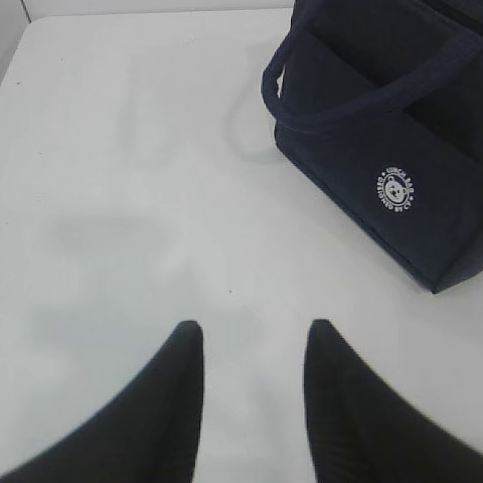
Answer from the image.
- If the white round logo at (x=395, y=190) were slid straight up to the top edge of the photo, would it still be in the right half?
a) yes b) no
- a) yes
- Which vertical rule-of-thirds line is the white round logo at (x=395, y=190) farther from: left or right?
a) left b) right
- a) left
